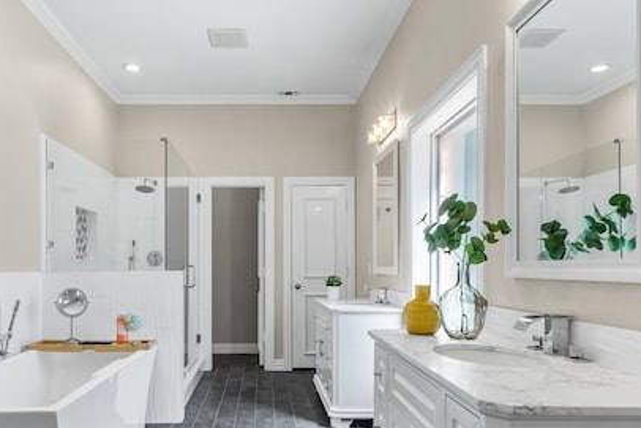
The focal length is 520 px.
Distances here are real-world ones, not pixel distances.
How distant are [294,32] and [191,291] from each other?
8.19ft

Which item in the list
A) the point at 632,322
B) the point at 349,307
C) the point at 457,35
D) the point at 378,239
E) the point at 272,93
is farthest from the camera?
the point at 272,93

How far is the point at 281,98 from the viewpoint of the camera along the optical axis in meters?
5.35

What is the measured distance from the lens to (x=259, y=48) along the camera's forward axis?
13.8ft

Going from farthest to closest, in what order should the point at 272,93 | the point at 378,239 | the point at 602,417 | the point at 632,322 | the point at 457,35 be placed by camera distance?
the point at 272,93 > the point at 378,239 > the point at 457,35 > the point at 632,322 > the point at 602,417

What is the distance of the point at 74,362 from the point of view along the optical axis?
3071mm

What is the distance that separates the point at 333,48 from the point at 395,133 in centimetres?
94

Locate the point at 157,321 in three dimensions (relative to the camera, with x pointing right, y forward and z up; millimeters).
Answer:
(-1167, 3560, -766)

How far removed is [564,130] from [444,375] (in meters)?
0.89

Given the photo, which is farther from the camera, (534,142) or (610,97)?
(534,142)

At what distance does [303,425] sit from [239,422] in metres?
0.45

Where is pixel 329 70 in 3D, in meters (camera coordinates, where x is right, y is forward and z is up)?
(0.06, 4.71, 1.24)

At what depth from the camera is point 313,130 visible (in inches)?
214

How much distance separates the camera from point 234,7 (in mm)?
3565

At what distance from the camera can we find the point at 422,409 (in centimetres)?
147

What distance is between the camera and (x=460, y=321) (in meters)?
1.98

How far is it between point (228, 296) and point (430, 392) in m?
5.22

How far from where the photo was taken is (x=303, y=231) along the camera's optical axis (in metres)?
5.30

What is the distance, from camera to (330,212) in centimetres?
536

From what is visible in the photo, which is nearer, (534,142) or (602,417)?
(602,417)

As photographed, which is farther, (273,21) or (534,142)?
(273,21)

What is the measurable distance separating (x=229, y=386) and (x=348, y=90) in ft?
9.93

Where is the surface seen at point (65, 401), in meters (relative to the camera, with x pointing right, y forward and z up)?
(-1.00, 1.90, -0.74)
